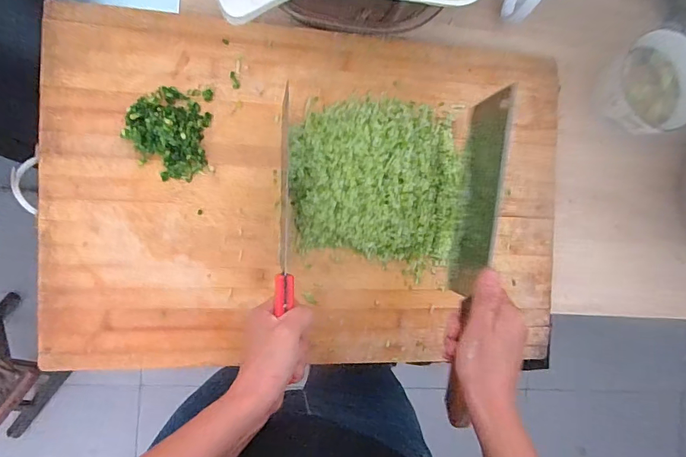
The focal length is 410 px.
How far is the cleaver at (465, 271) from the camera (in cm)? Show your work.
Endpoints: (498, 91), (452, 426)
Actual size: about 32.5 cm
Apparent size = sqrt((498 - 452)^2 + (426 - 91)^2) = 338 px
Depth = focal length * actual size / apparent size = 410 * 32.5 / 338 = 39.4 cm
